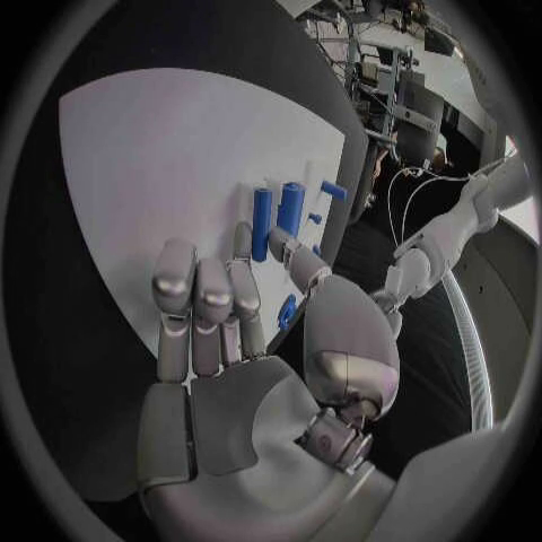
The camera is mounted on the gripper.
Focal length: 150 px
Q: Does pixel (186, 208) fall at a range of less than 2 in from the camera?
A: Nope.
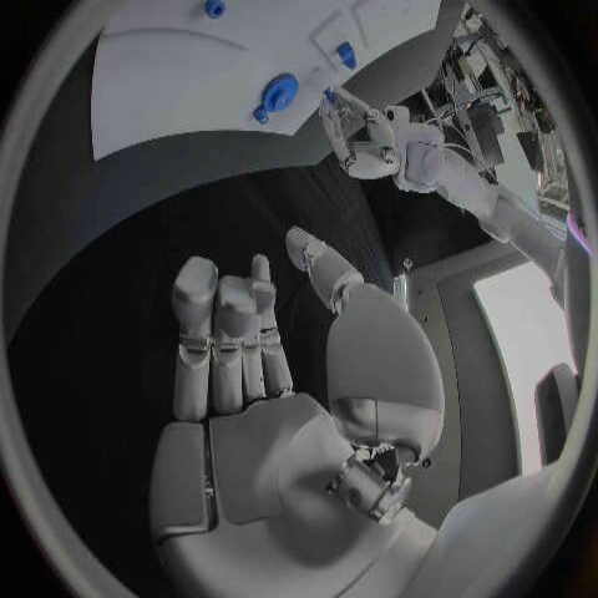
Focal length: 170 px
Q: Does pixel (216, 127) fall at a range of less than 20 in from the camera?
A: Yep.
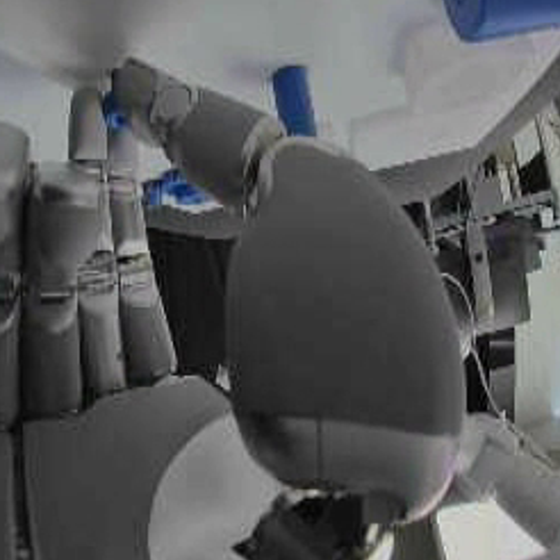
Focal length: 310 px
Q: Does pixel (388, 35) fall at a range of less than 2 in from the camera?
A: Nope.
